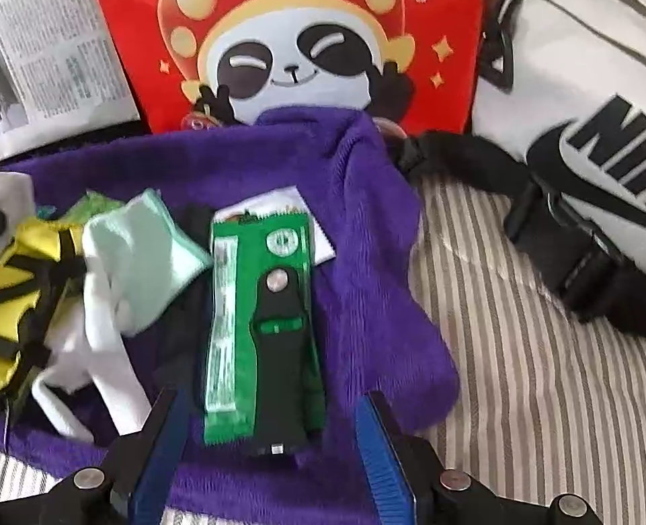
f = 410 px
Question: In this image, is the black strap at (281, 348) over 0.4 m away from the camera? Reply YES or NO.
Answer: NO.

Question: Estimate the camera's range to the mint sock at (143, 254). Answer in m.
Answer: 0.20

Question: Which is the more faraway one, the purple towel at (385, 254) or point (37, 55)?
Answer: point (37, 55)

